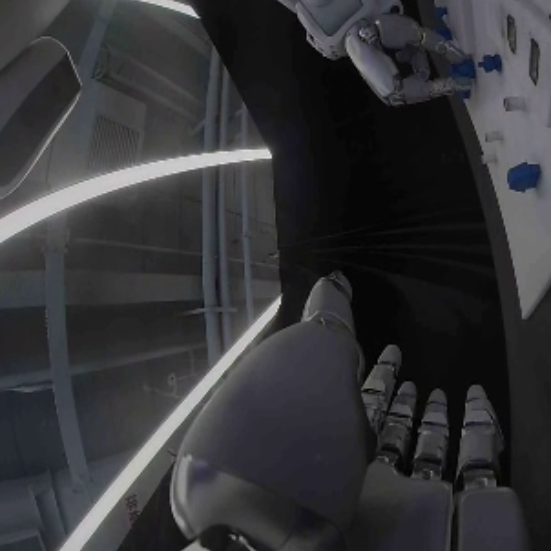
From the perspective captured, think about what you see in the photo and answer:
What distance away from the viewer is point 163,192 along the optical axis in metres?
2.258

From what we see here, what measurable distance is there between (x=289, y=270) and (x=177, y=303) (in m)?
1.227

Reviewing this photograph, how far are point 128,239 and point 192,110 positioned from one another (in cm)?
148.4

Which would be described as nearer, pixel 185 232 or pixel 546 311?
pixel 546 311

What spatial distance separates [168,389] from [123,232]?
1.140 m

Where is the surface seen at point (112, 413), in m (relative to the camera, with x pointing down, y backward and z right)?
(0.872, -1.783, -1.427)

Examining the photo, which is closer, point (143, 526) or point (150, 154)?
point (143, 526)

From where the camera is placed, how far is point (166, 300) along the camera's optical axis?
2.086 metres

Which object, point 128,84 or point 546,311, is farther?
point 128,84

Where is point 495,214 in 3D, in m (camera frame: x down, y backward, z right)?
(-0.063, -0.205, 0.238)

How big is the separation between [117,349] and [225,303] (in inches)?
38.23

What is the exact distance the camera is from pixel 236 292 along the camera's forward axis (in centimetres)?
243.7

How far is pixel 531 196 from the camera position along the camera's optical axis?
0.109 m

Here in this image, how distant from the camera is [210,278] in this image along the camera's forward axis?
7.332 ft

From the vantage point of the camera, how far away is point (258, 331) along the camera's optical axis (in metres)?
1.870

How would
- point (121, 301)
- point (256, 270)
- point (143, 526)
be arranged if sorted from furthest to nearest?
point (256, 270) → point (121, 301) → point (143, 526)

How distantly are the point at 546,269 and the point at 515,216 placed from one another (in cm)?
6.4

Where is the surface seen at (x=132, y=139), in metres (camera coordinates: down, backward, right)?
(-1.049, -2.129, -1.395)

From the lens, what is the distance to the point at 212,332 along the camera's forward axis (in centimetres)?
213.7

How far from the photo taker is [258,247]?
104.77 inches

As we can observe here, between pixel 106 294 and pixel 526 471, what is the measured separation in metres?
2.236

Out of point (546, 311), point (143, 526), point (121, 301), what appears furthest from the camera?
point (121, 301)

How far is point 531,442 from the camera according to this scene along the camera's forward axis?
0.115 metres
